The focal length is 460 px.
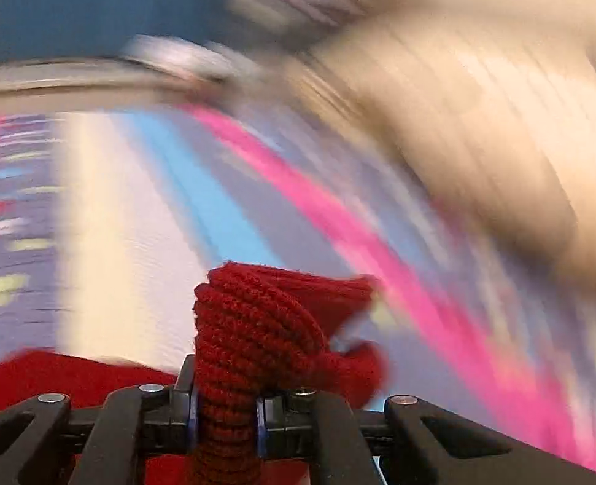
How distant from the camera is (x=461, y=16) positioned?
71.38 inches

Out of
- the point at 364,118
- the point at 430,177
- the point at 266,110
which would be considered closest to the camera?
the point at 430,177

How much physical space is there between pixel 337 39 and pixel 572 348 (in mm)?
2014

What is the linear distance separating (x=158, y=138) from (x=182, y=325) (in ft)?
2.603

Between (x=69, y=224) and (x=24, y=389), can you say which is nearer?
(x=24, y=389)

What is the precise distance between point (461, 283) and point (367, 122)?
0.826 m

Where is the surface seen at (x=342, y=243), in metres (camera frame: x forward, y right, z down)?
(0.756, 0.073, 0.002)

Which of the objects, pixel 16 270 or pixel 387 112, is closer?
pixel 16 270

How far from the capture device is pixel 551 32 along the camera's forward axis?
142.1 centimetres

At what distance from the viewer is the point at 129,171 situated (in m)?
0.907

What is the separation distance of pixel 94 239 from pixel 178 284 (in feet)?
0.566

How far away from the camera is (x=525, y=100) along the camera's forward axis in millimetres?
895

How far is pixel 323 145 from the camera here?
1.307 m

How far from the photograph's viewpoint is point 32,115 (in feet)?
4.151

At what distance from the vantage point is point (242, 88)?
204.8 centimetres

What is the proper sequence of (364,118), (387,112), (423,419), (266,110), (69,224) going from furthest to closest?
1. (266,110)
2. (364,118)
3. (387,112)
4. (69,224)
5. (423,419)

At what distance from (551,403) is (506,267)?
36.1 centimetres

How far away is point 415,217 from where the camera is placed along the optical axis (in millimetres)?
925

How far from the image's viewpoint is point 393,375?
48.3cm

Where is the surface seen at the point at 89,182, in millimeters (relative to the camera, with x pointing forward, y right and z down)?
(822, -398, -119)

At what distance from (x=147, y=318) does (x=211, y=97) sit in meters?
1.644

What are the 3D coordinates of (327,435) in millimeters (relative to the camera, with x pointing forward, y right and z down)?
(78, 6, 34)

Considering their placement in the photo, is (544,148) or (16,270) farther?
(544,148)
